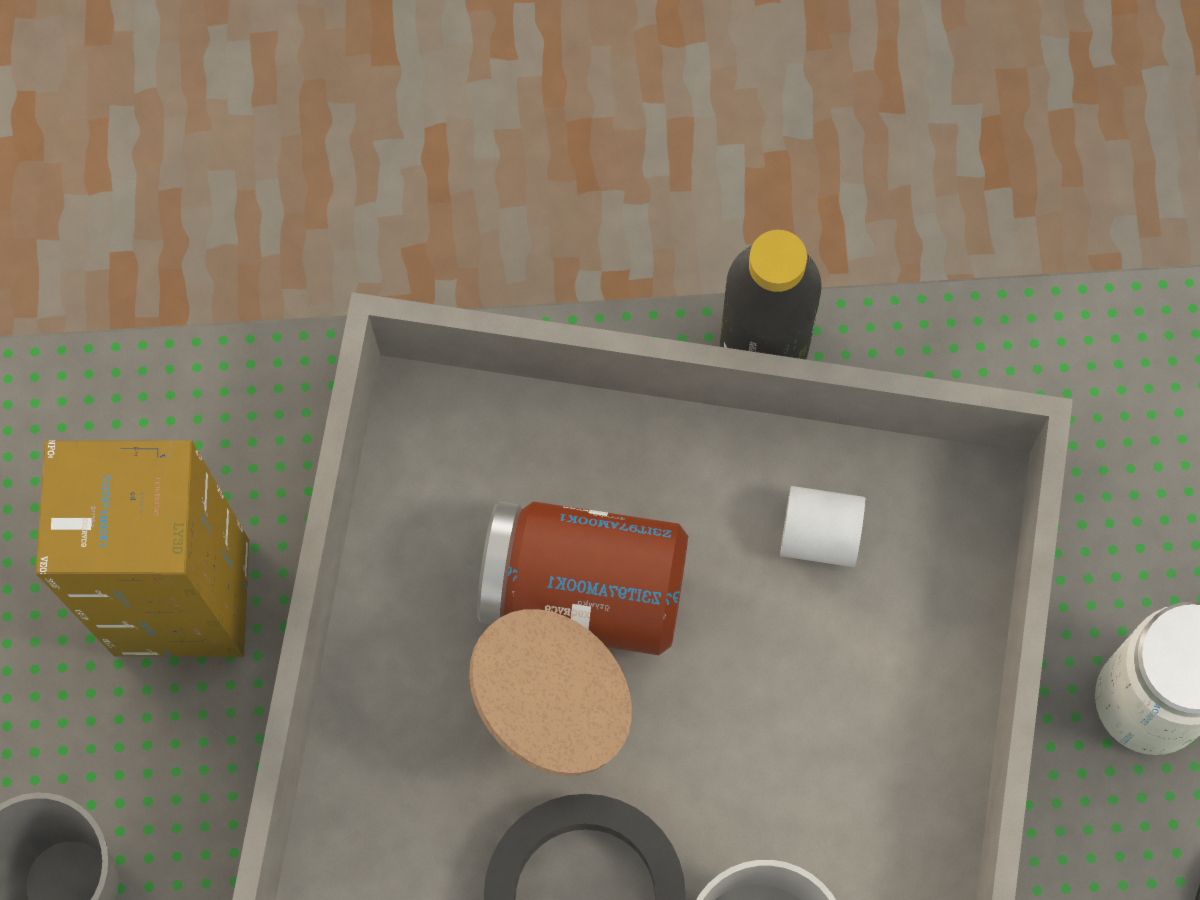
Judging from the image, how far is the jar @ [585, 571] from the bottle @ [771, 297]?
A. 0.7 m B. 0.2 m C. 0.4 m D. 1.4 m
B.
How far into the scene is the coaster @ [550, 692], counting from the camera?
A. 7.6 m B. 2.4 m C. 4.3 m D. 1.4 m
D.
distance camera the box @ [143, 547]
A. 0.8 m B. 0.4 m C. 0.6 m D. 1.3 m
D.
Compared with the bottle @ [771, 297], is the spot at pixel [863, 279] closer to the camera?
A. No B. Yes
A.
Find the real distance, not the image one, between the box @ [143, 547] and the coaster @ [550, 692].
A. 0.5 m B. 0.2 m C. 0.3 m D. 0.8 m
B.
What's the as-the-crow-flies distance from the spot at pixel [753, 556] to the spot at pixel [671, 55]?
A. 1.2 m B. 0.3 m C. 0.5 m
A.
